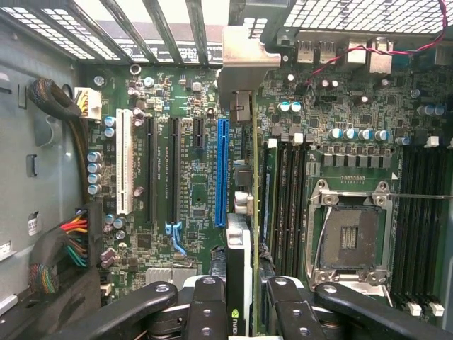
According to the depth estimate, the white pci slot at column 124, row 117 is 22.4 centimetres from the camera.
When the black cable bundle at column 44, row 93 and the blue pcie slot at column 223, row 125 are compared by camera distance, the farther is the blue pcie slot.
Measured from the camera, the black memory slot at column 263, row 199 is 24.2 centimetres away.
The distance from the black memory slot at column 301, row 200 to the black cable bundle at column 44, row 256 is 19.6 centimetres.
